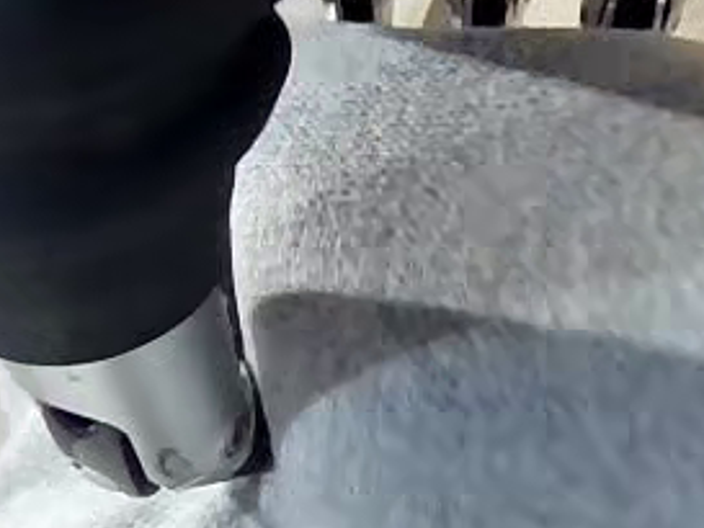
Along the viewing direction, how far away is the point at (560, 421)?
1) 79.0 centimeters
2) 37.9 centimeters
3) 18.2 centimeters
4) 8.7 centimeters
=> 4
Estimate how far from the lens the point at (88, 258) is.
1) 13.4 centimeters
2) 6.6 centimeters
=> 2
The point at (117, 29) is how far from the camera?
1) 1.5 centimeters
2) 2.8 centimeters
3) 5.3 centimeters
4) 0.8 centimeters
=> 3
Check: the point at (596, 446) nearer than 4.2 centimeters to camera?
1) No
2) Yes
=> 1
